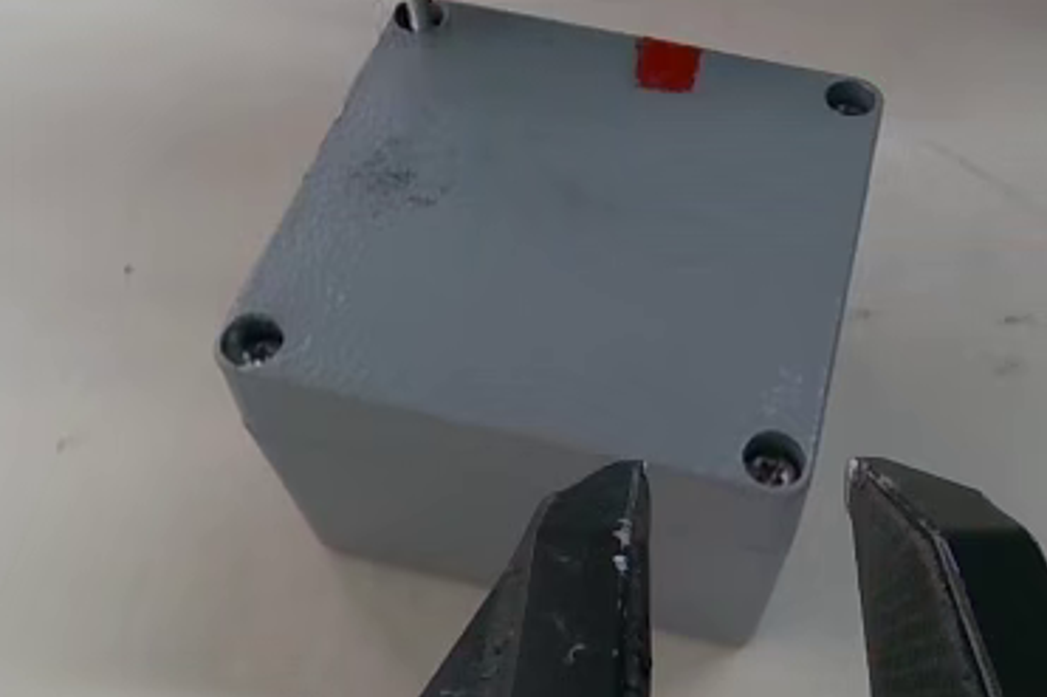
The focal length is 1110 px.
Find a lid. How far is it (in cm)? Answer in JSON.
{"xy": [563, 213], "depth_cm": 14.8}
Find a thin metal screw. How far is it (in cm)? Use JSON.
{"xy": [413, 9], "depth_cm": 16.4}
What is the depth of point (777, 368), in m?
0.136
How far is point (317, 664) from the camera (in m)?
0.173
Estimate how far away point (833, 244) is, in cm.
14.7
